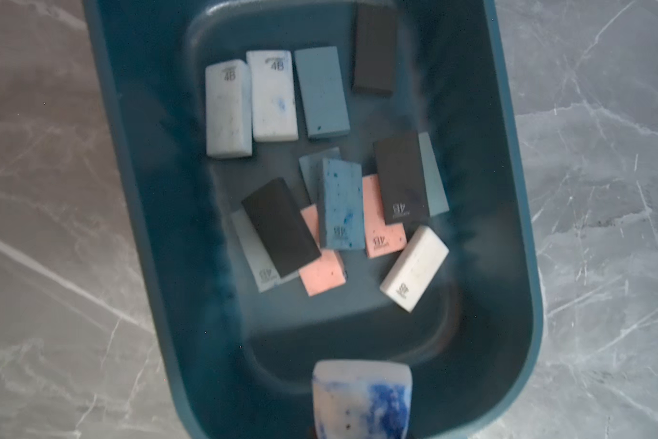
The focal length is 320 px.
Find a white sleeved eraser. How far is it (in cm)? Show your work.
Location: (228, 85)
Edges: (205, 109), (251, 108)
Apparent span = sqrt((251 - 205)^2 + (109 - 108)^2) = 46 px
True span: about 2.5 cm
Depth = focal length * true span / apparent span = 320 * 2.5 / 46 = 17.4 cm
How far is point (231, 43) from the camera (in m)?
0.18
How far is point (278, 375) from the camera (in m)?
0.19
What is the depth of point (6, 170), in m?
0.17
